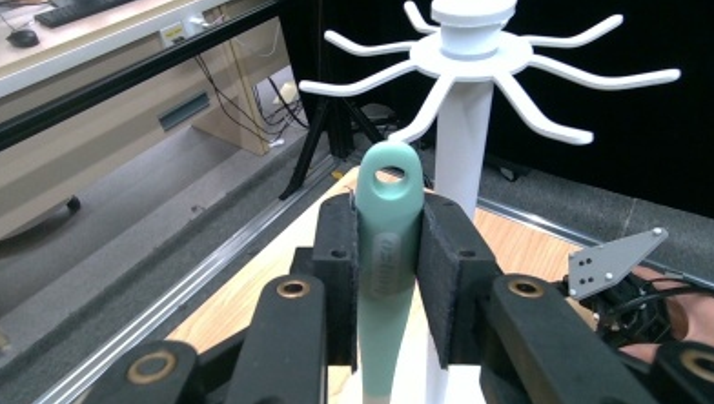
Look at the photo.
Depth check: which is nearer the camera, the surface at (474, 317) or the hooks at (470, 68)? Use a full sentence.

Looking at the surface at (474, 317) and the hooks at (470, 68), the camera sits closer to the surface at (474, 317).

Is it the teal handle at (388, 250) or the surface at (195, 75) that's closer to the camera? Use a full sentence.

For the teal handle at (388, 250) versus the surface at (195, 75), closer to the camera is the teal handle at (388, 250).

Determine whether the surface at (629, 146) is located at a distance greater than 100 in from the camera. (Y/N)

N

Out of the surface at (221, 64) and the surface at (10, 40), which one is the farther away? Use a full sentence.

Measured from the camera, the farther of the surface at (221, 64) and the surface at (10, 40) is the surface at (221, 64).

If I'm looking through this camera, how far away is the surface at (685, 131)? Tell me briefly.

The scene depth at the surface at (685, 131) is 45.3 in.

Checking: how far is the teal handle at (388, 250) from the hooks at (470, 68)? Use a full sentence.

A straight line from the teal handle at (388, 250) to the hooks at (470, 68) would be 2.4 in long.

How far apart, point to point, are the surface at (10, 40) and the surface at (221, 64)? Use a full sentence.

The surface at (10, 40) and the surface at (221, 64) are 24.9 in apart.

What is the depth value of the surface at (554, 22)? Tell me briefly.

The surface at (554, 22) is at a depth of 44.5 in.

